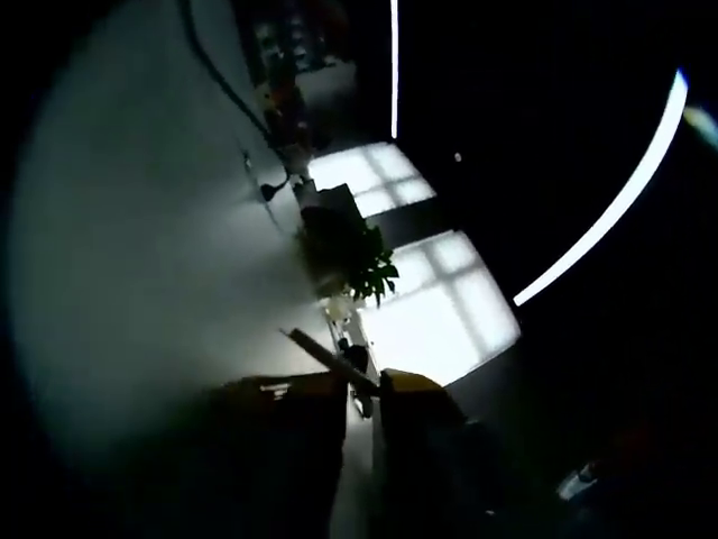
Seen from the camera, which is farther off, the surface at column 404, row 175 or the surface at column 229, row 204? The surface at column 404, row 175
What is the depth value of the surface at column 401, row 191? 3.41 m
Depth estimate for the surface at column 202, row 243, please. 0.14 m
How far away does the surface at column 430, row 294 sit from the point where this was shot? 2.68 m
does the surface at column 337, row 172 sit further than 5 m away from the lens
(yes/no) No
